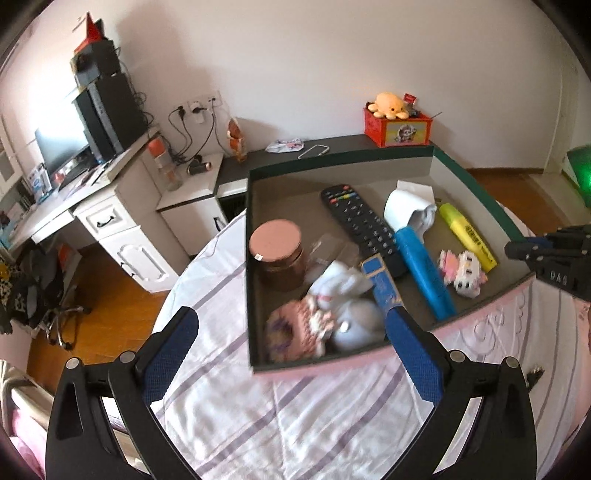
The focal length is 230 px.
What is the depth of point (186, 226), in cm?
100.4
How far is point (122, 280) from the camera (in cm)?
122.3
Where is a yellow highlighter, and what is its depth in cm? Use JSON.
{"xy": [466, 234], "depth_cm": 20.3}
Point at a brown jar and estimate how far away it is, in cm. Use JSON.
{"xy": [276, 244], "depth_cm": 18.7}
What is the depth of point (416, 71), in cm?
85.2
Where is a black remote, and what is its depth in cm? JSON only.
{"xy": [364, 225], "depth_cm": 23.3}
